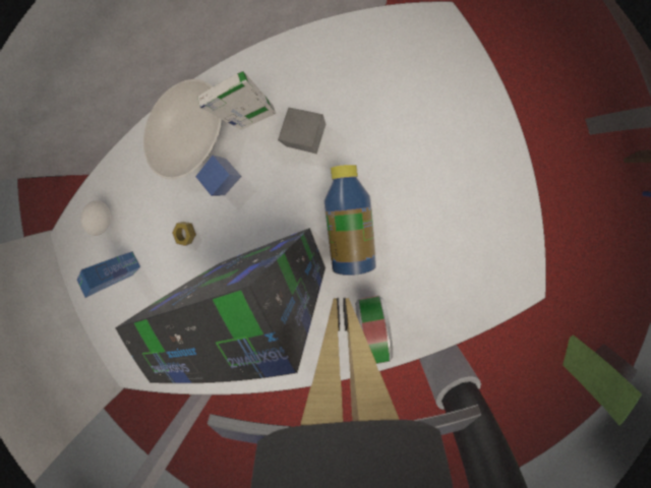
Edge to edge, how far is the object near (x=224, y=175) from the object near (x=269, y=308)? 8.3cm
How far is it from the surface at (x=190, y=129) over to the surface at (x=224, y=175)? 11.6cm
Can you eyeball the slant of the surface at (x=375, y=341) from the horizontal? 17 deg
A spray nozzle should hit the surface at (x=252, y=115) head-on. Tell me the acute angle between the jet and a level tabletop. 0 deg
